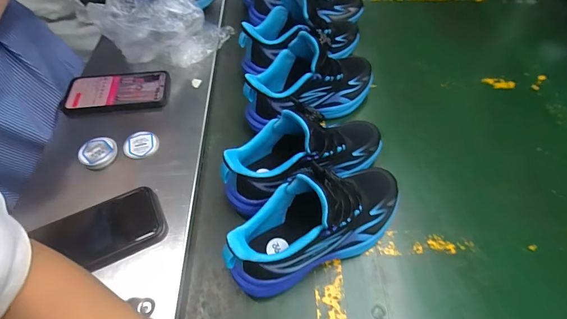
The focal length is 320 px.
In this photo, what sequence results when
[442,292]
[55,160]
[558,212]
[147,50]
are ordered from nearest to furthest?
1. [442,292]
2. [558,212]
3. [55,160]
4. [147,50]

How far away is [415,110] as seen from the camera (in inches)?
22.19

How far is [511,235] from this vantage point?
438 millimetres

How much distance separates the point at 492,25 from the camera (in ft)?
2.63

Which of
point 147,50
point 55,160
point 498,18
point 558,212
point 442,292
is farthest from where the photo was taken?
point 498,18

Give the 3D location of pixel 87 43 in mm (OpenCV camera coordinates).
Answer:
(-619, -366, 1025)

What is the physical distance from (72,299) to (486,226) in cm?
47.8

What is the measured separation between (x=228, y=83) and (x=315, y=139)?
27.1 cm

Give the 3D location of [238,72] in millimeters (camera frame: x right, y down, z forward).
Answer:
(-81, -159, 592)

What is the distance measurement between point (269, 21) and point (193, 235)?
0.39 metres

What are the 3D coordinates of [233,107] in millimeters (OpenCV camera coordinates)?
(-88, -91, 571)

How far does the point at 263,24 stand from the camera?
57.6 cm

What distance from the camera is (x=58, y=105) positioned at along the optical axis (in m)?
0.55

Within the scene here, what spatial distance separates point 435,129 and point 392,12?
1.274ft

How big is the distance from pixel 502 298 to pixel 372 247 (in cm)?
15.8

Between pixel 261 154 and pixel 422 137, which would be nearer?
pixel 261 154

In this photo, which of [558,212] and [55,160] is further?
[55,160]

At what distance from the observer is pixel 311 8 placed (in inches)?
20.70

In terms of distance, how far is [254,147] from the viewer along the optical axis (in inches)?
16.87

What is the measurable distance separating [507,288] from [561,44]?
72.9 centimetres

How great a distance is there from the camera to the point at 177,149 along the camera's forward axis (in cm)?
49.5

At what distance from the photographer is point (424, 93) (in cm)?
58.9

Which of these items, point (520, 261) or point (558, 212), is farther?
point (558, 212)
